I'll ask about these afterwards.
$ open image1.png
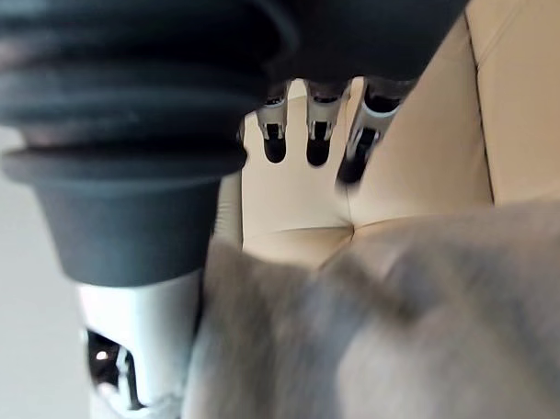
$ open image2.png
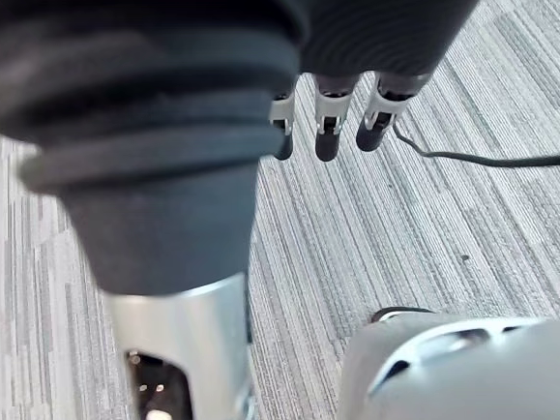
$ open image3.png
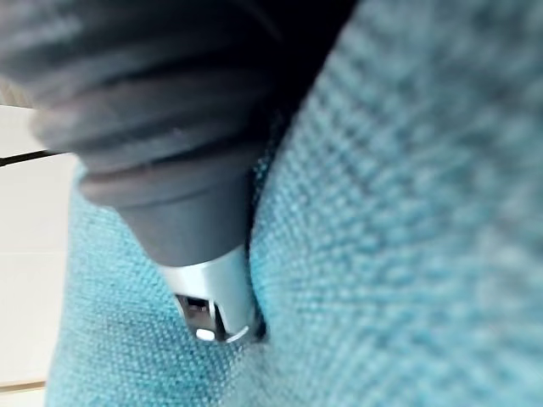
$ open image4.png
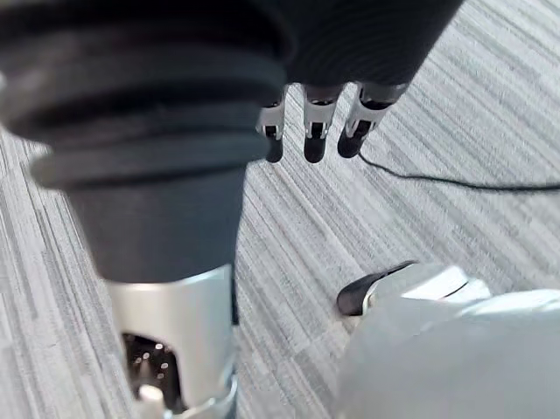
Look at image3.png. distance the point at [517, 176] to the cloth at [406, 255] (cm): 1.8
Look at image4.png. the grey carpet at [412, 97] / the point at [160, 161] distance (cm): 72.5
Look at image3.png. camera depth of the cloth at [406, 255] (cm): 4.3
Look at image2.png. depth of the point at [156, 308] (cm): 8.7
